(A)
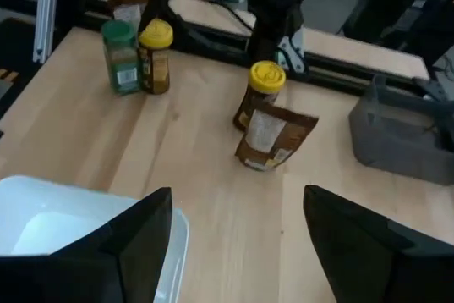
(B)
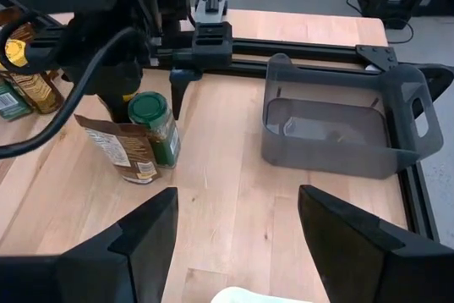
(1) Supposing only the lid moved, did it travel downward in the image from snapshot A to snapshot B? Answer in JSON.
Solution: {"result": "yes"}
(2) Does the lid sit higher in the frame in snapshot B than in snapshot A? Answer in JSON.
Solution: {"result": "no"}
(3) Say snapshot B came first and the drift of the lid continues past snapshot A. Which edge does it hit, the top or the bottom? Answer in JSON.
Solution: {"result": "the top"}
